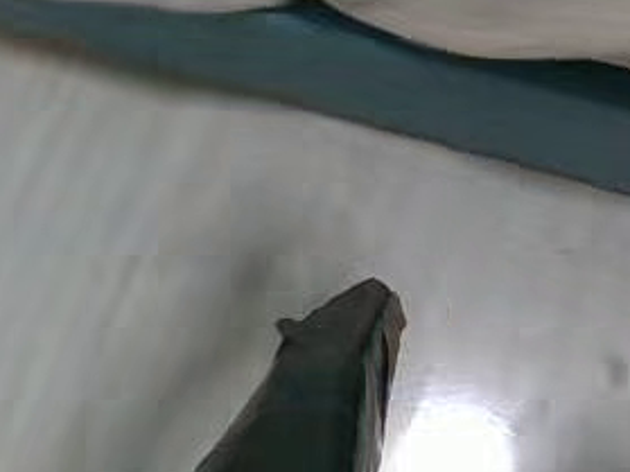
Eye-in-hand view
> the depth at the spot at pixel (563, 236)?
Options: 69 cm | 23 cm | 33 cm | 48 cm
69 cm
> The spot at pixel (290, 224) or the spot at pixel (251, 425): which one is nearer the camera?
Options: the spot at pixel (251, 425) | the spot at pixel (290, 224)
the spot at pixel (251, 425)
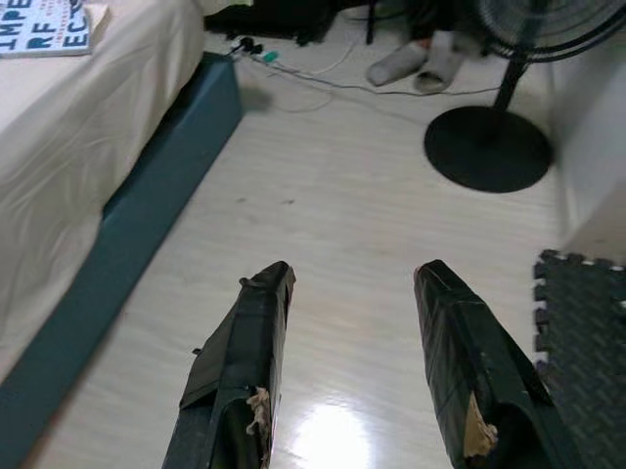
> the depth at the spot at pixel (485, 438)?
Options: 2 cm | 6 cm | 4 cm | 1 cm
6 cm
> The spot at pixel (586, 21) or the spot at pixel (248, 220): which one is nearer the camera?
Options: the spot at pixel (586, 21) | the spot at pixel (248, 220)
the spot at pixel (586, 21)
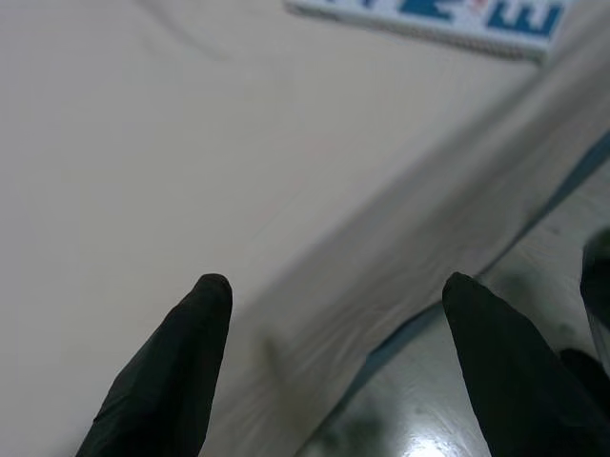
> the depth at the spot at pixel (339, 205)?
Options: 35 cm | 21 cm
21 cm
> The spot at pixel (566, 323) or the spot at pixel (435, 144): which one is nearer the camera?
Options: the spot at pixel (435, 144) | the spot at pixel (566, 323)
the spot at pixel (435, 144)
